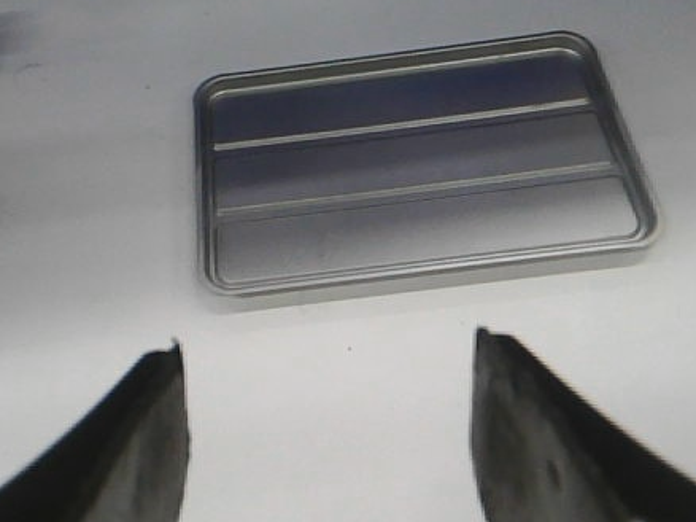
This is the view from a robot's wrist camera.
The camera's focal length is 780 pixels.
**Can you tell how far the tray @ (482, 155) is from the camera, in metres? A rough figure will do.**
In this image, the depth of the tray @ (482, 155) is roughly 0.42 m.

